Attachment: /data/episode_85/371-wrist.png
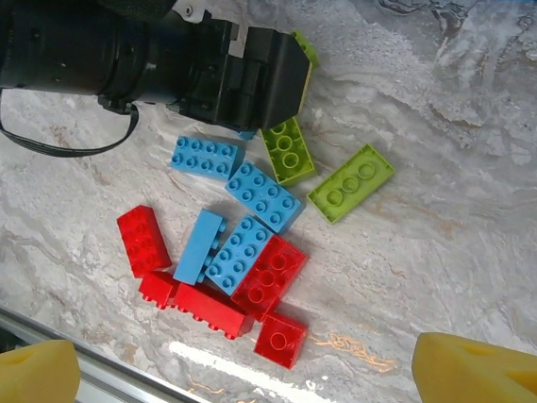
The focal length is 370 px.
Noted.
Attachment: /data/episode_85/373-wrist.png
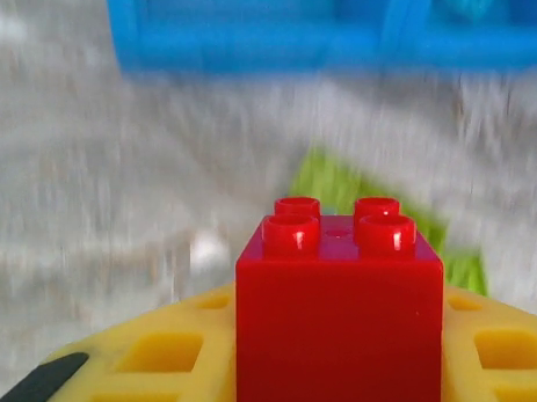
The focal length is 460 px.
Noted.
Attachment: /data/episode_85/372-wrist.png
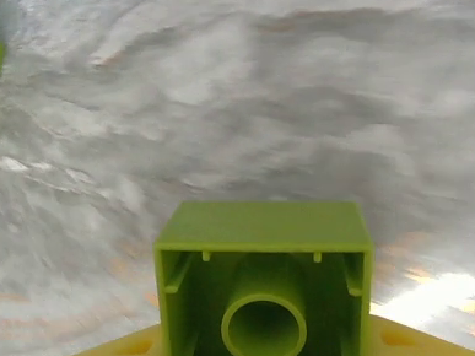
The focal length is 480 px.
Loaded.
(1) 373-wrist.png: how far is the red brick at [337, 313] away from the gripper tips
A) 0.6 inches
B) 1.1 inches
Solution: B
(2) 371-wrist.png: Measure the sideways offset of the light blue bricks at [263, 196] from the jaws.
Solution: 0.7 inches to the right.
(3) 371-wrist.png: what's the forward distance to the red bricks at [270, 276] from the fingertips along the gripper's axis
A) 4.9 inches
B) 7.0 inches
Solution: B
